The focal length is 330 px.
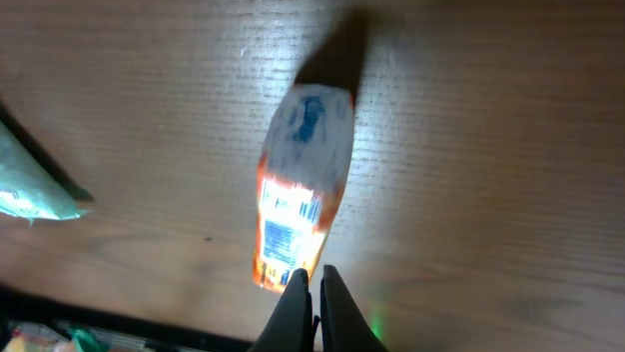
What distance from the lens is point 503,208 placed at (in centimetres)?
15.2

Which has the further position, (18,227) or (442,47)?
(18,227)

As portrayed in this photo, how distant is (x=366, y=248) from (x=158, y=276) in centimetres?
19.9

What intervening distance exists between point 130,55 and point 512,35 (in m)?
0.14

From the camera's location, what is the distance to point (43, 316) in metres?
0.44

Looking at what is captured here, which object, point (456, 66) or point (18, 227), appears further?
point (18, 227)

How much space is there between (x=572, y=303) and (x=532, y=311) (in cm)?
2.3

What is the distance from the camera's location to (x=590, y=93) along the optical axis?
0.11 m

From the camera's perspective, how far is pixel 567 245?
161 millimetres

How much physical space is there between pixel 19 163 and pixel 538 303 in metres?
0.32

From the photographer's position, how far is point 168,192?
0.19 m

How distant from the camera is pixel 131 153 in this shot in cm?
17.4

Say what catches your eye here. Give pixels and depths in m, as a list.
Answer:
- wooden table (491,147): 0.130 m
- orange packet (296,187): 0.088 m
- pale green packet (21,192): 0.180 m

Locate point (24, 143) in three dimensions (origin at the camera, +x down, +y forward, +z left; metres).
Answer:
(-0.019, 0.186, 0.169)

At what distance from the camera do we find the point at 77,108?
0.517ft

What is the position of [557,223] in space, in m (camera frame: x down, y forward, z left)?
(0.022, 0.152, -0.115)

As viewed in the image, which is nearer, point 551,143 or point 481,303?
point 551,143

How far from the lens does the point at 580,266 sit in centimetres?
17.1
